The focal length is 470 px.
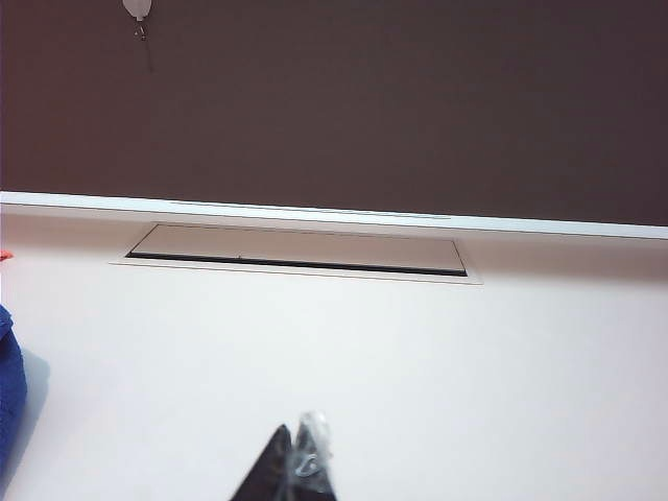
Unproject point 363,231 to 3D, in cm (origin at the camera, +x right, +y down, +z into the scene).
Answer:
(3.0, -2.3, 60.7)

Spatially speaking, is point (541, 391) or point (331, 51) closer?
point (541, 391)

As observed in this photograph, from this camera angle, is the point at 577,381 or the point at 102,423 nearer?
the point at 102,423

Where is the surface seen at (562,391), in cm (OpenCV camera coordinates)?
(16.6, 10.7, 35.6)

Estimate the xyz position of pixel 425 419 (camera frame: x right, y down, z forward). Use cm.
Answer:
(5.8, 11.6, 32.5)

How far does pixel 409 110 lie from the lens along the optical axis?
1.832ft

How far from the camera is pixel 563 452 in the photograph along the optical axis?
30.5 cm

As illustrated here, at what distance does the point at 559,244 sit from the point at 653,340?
198 mm

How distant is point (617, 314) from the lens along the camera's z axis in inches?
18.00

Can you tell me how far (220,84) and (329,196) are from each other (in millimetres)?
185

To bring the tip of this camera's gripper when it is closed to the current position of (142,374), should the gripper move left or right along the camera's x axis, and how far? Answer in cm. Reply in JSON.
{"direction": "left", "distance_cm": 13.7}

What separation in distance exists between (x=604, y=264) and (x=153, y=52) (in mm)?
572

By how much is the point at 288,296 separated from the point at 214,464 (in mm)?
195

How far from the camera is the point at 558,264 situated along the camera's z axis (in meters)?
0.551

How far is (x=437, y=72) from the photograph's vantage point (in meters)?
0.538

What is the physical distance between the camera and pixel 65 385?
33.8 centimetres

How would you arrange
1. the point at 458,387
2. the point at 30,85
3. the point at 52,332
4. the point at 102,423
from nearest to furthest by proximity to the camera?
the point at 102,423 < the point at 458,387 < the point at 52,332 < the point at 30,85

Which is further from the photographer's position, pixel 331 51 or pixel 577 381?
pixel 331 51

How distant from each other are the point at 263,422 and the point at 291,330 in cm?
10.4

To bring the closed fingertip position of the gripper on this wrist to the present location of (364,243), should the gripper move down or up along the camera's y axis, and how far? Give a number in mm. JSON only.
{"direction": "up", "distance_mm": 44}

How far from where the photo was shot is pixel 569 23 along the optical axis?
511 mm

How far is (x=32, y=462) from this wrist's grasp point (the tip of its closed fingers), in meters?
0.266

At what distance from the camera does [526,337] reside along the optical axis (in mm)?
416

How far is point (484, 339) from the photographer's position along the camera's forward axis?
0.412 meters

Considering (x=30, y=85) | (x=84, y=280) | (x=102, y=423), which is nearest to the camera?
(x=102, y=423)

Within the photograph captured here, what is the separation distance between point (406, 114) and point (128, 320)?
0.373 metres

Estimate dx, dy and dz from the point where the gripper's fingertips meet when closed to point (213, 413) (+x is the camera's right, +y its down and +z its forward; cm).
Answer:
(-7.7, 7.4, 22.6)
